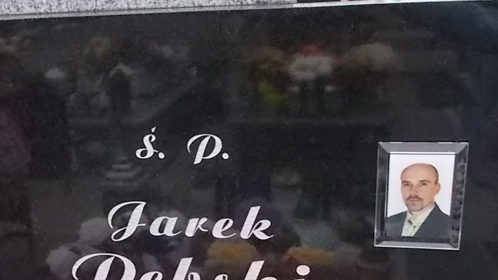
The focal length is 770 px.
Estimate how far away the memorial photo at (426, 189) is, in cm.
125.5
